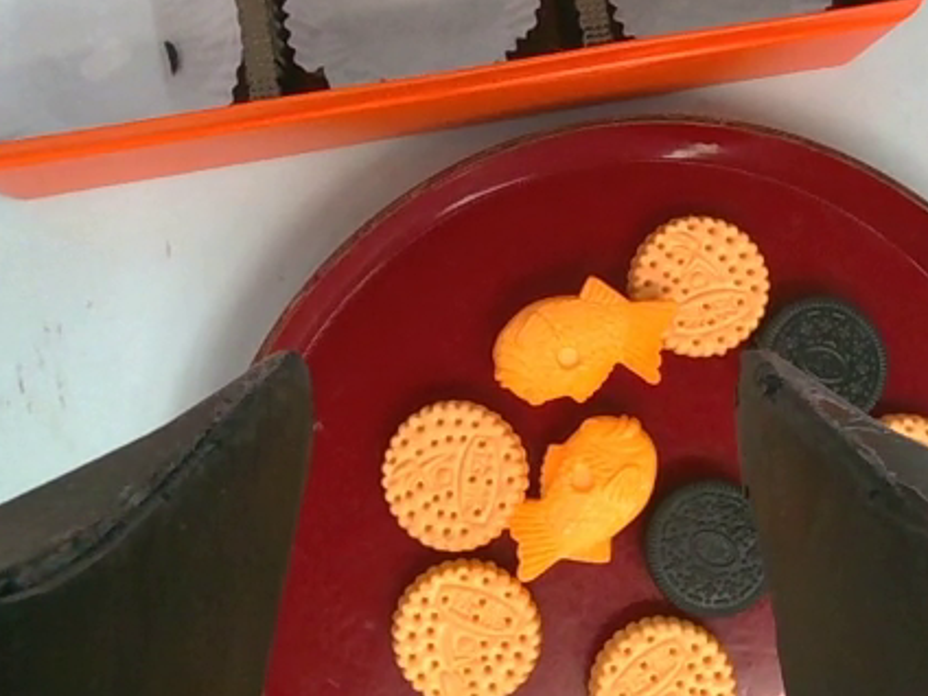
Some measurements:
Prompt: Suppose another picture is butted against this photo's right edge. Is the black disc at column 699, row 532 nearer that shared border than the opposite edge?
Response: Yes.

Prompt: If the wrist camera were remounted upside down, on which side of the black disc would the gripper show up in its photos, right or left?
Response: Right.

